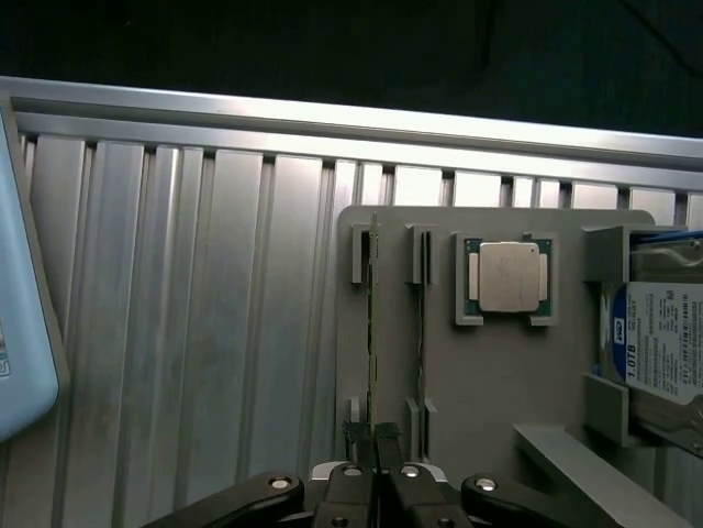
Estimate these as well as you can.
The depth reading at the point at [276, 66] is 1148 millimeters.
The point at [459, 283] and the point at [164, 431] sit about 214 millimeters from each other.
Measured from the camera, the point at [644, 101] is 1188 millimeters away.
